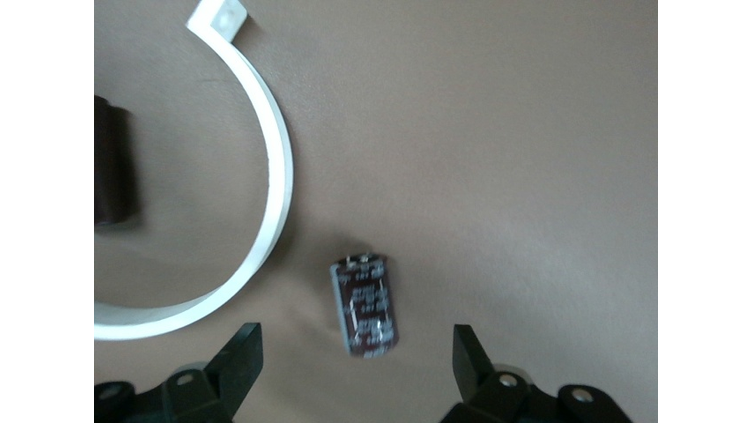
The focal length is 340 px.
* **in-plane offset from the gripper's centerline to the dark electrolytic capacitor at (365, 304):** right: 4 mm / up: 17 mm
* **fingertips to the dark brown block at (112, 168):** 151 mm
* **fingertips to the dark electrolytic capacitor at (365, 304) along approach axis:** 7 mm
